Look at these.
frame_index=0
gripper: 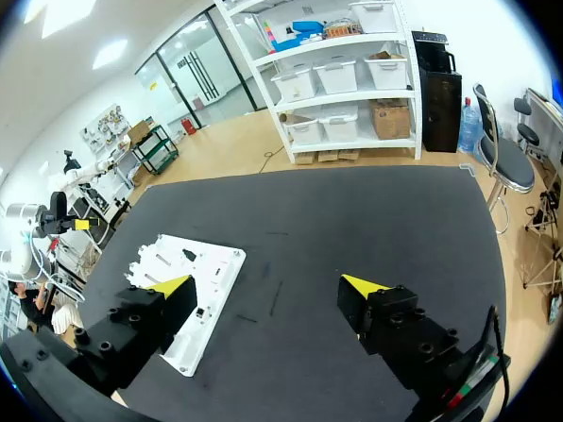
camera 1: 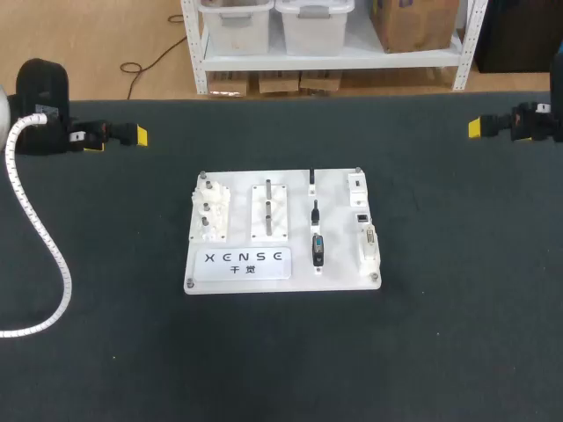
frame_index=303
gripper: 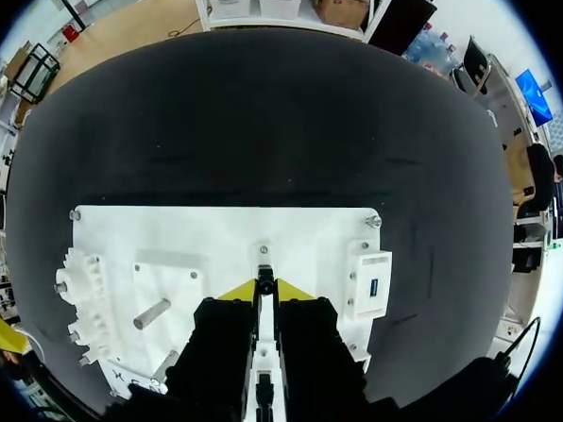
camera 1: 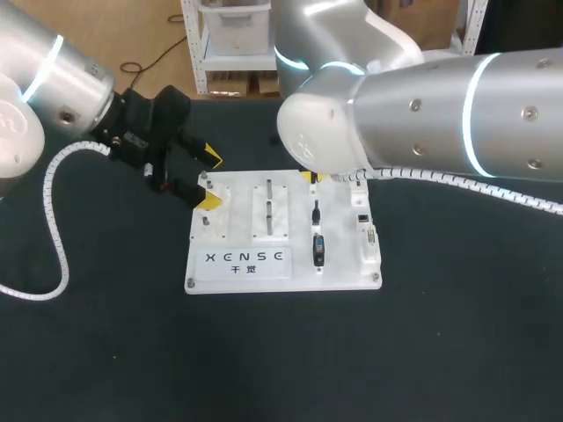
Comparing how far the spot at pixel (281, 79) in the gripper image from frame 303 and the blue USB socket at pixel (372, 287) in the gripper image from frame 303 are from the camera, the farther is the spot at pixel (281, 79) in the gripper image from frame 303.
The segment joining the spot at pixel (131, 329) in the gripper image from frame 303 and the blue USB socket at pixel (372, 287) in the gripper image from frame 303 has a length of 206 mm.
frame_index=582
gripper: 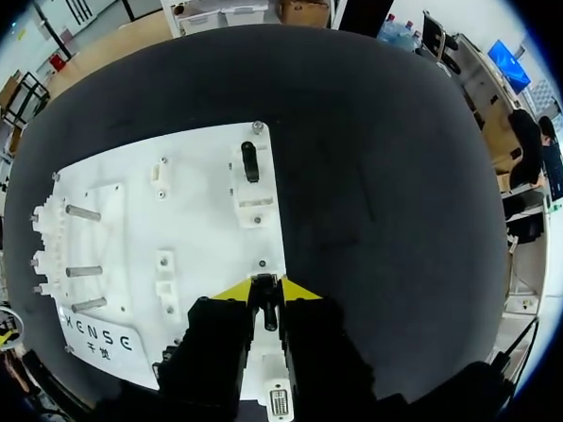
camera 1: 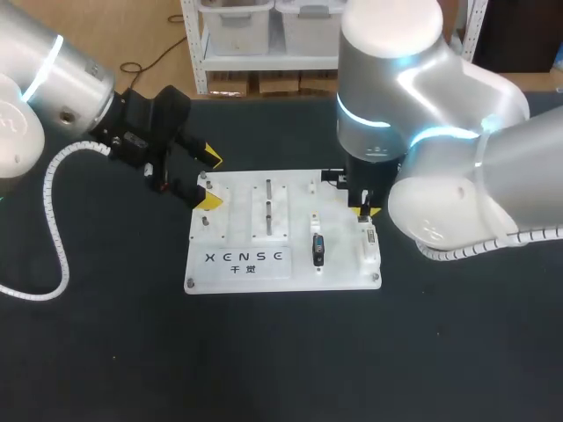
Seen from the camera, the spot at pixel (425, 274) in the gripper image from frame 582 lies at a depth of 158 mm.
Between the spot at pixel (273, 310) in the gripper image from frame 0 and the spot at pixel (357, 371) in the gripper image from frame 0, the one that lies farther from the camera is the spot at pixel (273, 310) in the gripper image from frame 0.
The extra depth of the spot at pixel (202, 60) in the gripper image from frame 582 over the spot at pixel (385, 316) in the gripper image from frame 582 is 39 mm.
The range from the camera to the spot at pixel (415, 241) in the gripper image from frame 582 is 163 mm.
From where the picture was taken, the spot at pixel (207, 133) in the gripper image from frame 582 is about 160 mm away.
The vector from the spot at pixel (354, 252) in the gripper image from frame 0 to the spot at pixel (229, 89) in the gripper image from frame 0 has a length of 3524 mm.
